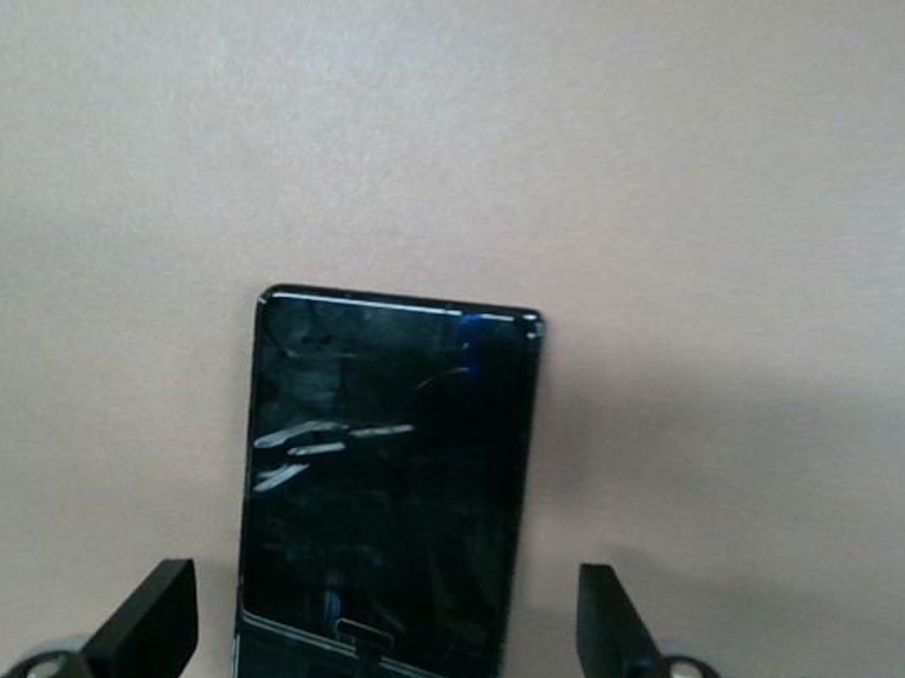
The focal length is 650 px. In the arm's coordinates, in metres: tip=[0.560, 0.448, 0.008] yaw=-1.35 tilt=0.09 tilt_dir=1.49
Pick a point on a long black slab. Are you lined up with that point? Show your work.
Long black slab: pixel (381, 526)
Going straight down, the gripper lands at: (395, 571)
Offset right in the image ≈ -0.003 m
Offset up in the image ≈ 0.012 m
Image right, in the arm's axes = (cos(yaw), sin(yaw)) = (cos(-1.35), sin(-1.35)) = (0.219, -0.976)
Image up, in the arm's axes = (-sin(yaw), cos(yaw)) = (0.976, 0.219)
Move = offset right × image right + offset up × image up = -0.003 × (0.219, -0.976) + 0.012 × (0.976, 0.219) = (0.011, 0.006) m
Goal = tip + move = (0.560, 0.448) + (0.011, 0.006) = (0.571, 0.454) m
Distance to move = √(0.011² + 0.006²) = 0.013 m
Lined up (within 0.02 m)? 0.013 < 0.02, so yes
